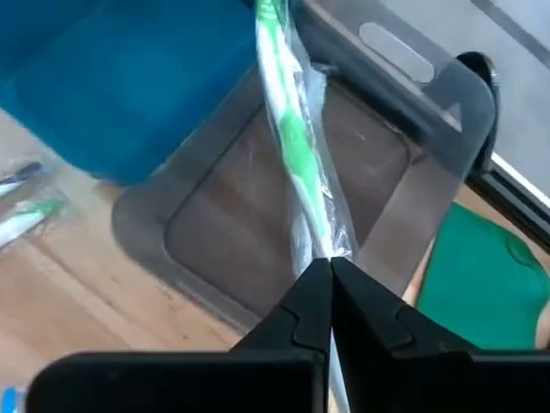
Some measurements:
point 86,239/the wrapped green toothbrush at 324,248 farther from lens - Point 86,239
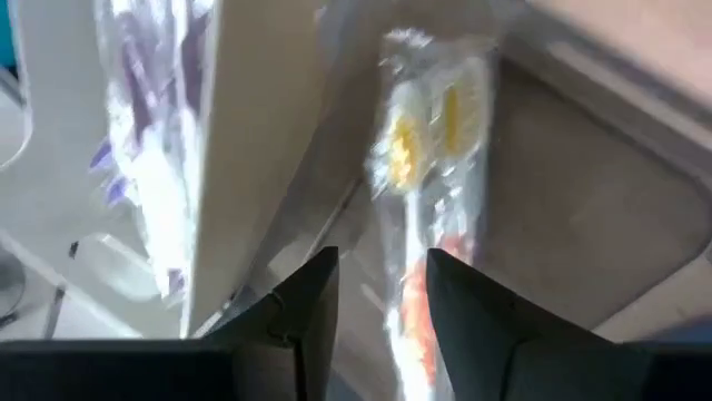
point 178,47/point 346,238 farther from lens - Point 346,238
